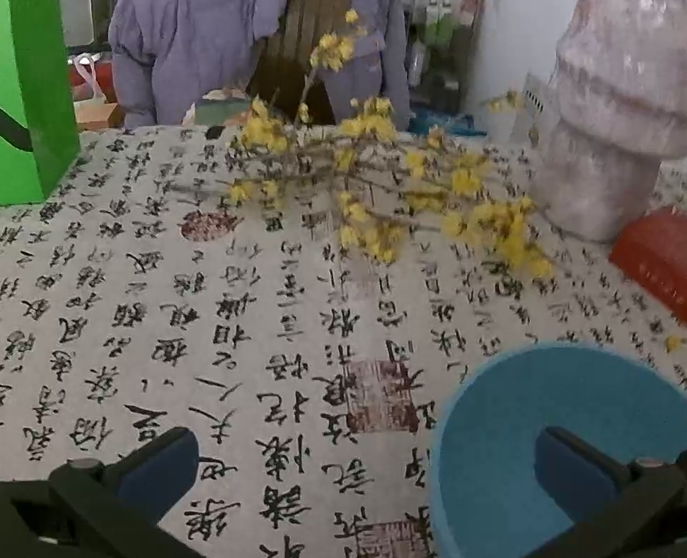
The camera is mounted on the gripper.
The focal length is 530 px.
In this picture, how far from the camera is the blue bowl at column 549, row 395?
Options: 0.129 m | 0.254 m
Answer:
0.254 m
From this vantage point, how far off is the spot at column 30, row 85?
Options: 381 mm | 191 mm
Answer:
381 mm
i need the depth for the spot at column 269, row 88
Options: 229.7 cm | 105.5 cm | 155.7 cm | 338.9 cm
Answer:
105.5 cm
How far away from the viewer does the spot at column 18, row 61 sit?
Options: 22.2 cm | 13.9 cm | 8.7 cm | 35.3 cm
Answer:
35.3 cm
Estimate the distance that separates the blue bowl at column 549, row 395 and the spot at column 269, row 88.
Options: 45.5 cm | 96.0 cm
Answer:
96.0 cm
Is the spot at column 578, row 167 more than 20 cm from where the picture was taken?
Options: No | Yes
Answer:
Yes
